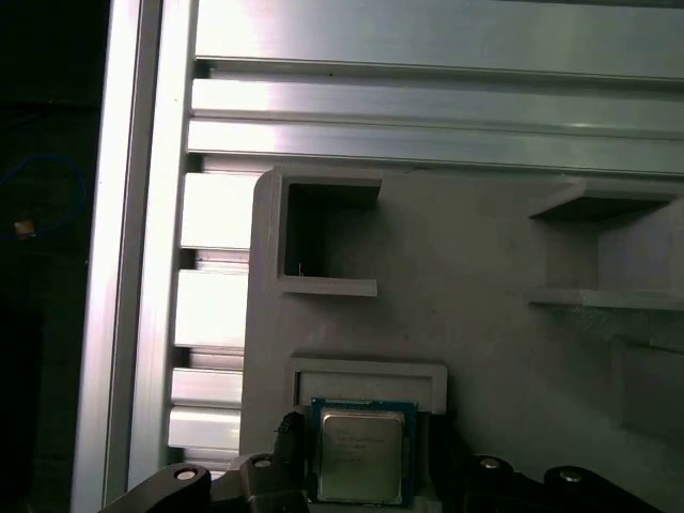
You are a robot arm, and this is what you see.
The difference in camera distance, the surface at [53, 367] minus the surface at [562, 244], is 86.7 cm.
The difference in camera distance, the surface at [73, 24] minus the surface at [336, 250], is 91.6 cm.
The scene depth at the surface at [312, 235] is 16.7 cm.
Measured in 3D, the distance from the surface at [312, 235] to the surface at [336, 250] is 1.1 cm.
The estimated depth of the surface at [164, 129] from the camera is 17.7 cm.
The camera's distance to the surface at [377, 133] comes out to 17.6 cm.
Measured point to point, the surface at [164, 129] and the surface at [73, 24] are 123.2 cm apart.
